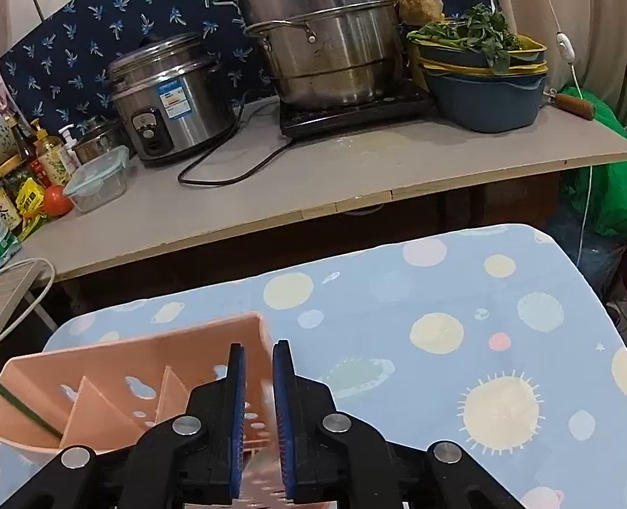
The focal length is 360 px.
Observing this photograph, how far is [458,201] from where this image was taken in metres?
0.597

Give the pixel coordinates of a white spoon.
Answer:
(261,447)

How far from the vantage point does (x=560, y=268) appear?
0.308 meters

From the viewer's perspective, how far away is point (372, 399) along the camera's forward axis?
257mm

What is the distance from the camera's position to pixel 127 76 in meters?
0.588

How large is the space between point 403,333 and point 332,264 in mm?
122

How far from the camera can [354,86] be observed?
56.4 cm

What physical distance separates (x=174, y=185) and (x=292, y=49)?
32.3 centimetres

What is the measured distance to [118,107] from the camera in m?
0.630

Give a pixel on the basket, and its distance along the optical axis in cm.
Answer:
(137,358), 16.7 cm

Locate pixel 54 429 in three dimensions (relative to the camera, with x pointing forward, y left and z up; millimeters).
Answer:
(179, 175, -123)

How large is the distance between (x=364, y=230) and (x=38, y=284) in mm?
543

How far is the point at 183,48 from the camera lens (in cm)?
60.3

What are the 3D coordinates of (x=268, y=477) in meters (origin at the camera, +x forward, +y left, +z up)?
(0.142, 0.017, -0.103)

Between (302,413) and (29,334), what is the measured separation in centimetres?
64.8

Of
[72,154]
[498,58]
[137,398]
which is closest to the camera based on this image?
[137,398]

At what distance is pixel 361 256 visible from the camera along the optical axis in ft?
1.289

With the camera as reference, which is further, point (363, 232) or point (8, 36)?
point (8, 36)

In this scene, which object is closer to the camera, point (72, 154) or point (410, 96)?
point (410, 96)
